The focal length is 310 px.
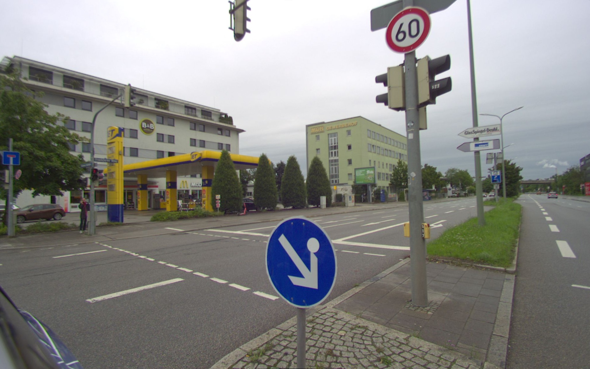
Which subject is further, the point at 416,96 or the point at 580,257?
the point at 580,257

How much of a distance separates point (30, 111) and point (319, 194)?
27467mm

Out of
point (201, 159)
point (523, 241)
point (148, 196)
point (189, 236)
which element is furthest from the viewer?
point (148, 196)

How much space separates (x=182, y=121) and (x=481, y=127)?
49.8 m

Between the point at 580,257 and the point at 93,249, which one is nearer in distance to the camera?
the point at 580,257

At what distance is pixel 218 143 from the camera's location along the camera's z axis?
58580 mm

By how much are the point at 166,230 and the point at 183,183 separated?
3721cm

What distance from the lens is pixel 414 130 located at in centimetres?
401

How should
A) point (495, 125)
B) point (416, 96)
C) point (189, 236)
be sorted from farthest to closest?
point (189, 236), point (495, 125), point (416, 96)

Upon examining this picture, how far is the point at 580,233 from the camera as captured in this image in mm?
10924

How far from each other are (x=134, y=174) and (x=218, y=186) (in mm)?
18018

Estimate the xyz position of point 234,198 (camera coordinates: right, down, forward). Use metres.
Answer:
(-4.59, 1.19, 25.31)

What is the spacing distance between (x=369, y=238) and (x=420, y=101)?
292 inches

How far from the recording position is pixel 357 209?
36890 millimetres

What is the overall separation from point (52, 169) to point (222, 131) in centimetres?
4465

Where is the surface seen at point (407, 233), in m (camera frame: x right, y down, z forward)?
(4.50, 1.88, 11.76)

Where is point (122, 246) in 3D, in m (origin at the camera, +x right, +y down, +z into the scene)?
(-6.34, 2.31, 11.59)

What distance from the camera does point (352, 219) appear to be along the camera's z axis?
2174cm

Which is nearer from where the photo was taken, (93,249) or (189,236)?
(93,249)

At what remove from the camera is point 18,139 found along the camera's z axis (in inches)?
608

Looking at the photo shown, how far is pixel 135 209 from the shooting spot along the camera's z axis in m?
45.3

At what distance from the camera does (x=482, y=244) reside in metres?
7.11

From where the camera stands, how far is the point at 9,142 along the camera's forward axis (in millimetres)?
14908
